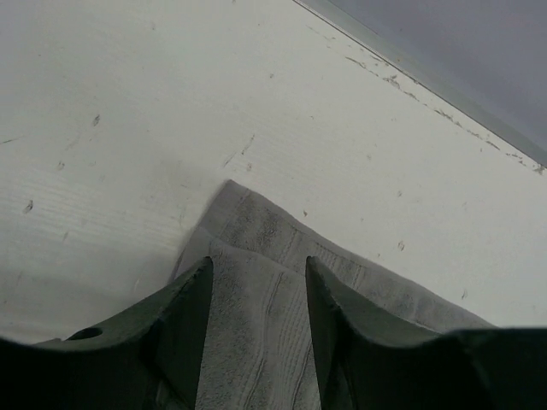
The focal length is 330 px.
<question>What is the Euclidean distance between pixel column 484, row 274 and pixel column 72, row 138?
A: 36.9 centimetres
B: 20.0 centimetres</question>
<answer>A: 36.9 centimetres</answer>
<question>What is the Euclidean distance between pixel column 283, row 70 and pixel column 75, row 266?
A: 9.9 centimetres
B: 19.9 centimetres</question>
<answer>B: 19.9 centimetres</answer>
<question>What is the Euclidean distance between pixel column 290, row 75 and pixel column 270, row 373?
A: 22.2 centimetres
B: 2.2 centimetres
C: 10.3 centimetres
D: 4.8 centimetres</question>
<answer>A: 22.2 centimetres</answer>
<question>depth from camera for pixel column 169, row 172
A: 43.1 centimetres
B: 21.7 centimetres</question>
<answer>B: 21.7 centimetres</answer>
<question>Say which is nearer to the lens: pixel column 75, row 266 or pixel column 283, row 70.
A: pixel column 75, row 266
B: pixel column 283, row 70</question>
<answer>A: pixel column 75, row 266</answer>
<question>How much distance separates the camera from pixel column 270, row 373?
A: 6.3 centimetres
B: 12.0 centimetres
C: 3.3 centimetres
D: 22.8 centimetres</question>
<answer>D: 22.8 centimetres</answer>
<question>What's the camera depth reading for pixel column 290, row 75?
A: 13.4 centimetres
B: 6.8 centimetres
C: 26.3 centimetres</question>
<answer>C: 26.3 centimetres</answer>
